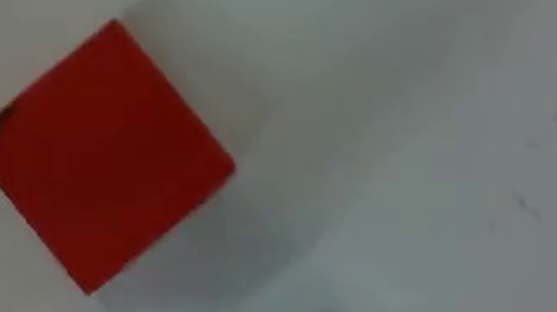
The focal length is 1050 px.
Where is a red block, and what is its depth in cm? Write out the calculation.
Pixel: (99, 153)
Edges: (39, 80), (164, 233)
Size in pixels = √((164 − 39)² + (233 − 80)²) = 198 px
Actual size ≈ 4.8 cm
Distance = focal length × actual size / size in pixels = 1050 × 4.8 / 198 = 25.5 cm
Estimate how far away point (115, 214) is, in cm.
25.3
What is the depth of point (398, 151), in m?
0.307
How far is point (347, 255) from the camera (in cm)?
30.5
